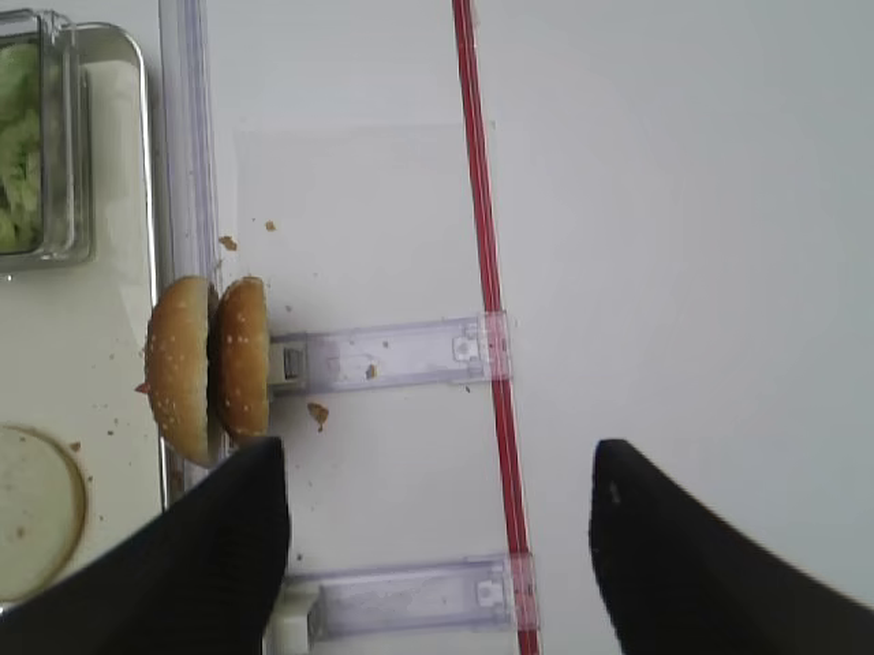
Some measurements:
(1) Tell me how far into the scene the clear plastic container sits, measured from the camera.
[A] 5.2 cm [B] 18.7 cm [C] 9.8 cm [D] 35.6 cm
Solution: D
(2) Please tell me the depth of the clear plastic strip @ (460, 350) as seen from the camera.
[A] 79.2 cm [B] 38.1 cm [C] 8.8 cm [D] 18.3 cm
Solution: B
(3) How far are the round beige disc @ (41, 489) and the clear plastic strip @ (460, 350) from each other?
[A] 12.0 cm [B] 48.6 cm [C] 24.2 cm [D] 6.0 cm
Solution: C
